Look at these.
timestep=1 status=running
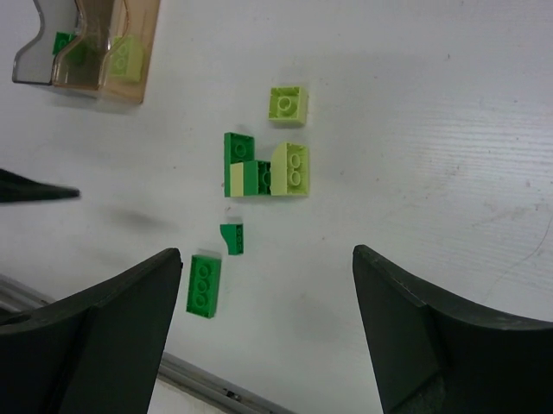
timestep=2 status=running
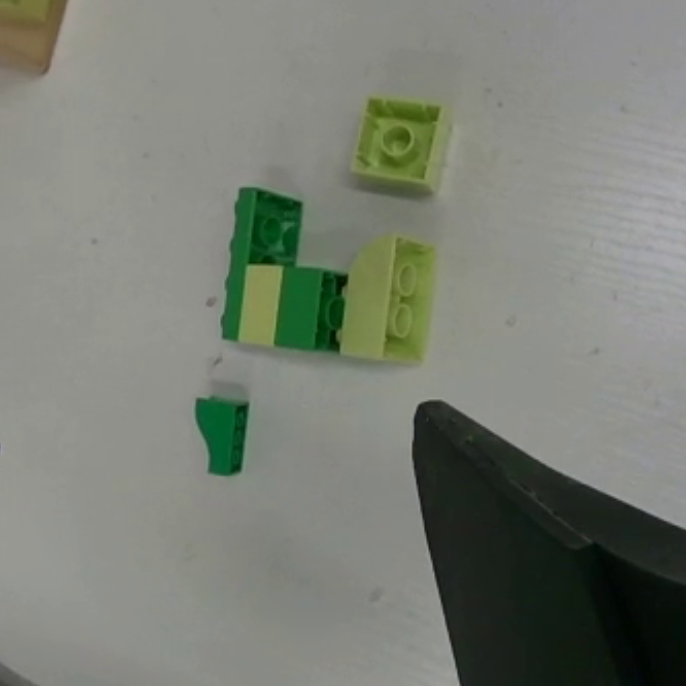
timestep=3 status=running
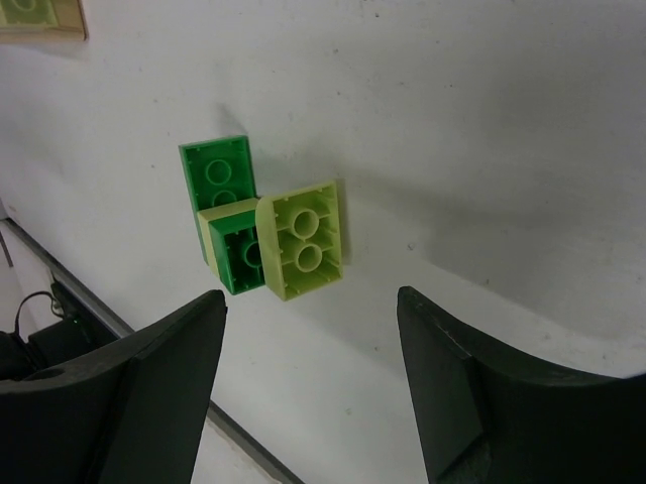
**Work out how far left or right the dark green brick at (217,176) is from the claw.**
left 48mm

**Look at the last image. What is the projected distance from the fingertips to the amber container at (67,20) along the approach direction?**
roughly 197mm

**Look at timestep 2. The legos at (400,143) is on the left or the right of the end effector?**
right

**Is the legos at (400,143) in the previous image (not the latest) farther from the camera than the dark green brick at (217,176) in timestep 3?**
yes

